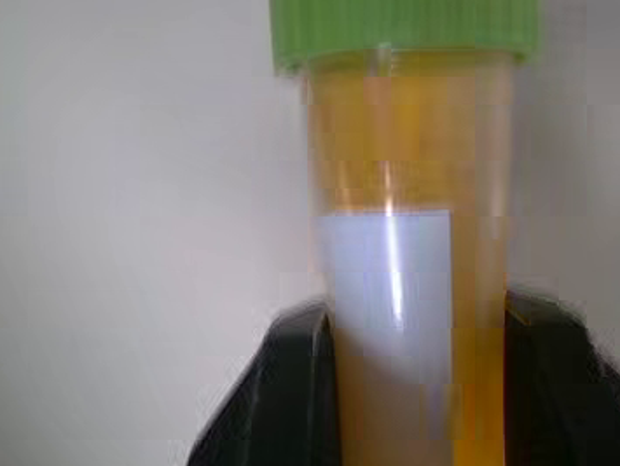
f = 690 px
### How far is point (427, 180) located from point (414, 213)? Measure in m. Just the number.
0.004

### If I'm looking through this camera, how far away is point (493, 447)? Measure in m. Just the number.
0.084

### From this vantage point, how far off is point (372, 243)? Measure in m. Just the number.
0.080

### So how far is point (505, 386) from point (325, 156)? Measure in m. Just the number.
0.036

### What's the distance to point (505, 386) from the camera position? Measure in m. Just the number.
0.084

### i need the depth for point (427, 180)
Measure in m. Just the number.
0.078

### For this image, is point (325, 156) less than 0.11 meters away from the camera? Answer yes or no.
Yes.

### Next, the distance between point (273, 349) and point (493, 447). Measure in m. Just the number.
0.031

